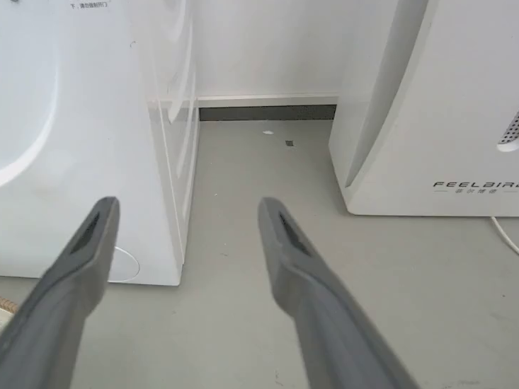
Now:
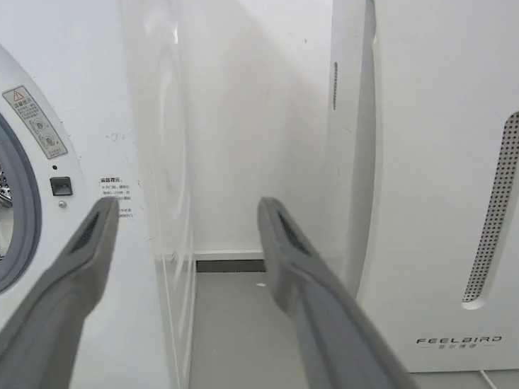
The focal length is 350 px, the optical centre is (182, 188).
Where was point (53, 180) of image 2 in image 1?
out of view
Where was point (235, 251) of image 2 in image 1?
[245, 97]
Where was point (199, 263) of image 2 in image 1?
[202, 110]
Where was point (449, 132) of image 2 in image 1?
out of view
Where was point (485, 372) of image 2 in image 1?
[496, 218]
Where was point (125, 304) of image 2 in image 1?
[110, 132]
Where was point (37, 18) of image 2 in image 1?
out of view
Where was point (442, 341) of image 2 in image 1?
[462, 185]
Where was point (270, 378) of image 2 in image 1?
hidden
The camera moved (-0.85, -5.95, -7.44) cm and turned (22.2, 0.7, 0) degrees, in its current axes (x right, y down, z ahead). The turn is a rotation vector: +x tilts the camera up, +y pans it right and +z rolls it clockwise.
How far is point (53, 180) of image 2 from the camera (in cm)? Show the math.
Match in image 1: out of view, so can't triangulate
Depth ~ 38.8 cm
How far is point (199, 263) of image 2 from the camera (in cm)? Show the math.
Match in image 1: (202, 110)
Lens distortion: small
Corrected for the turn = (202, 110) rotated by (-22.2, -0.7, 0) degrees = (197, 247)
Parallax in y = 247 - 263 = -16 px
Pixels from centre = 247 - 188 = 59 px
Depth = (focal length * move down - pixels from centre * move ahead) / parallax = (350 * (-5.95) - 59 * (-7.44)) / (-16) = (-2082.5 - (-438.96)) / (-16) = -1643.54 / (-16) = 102.7 cm
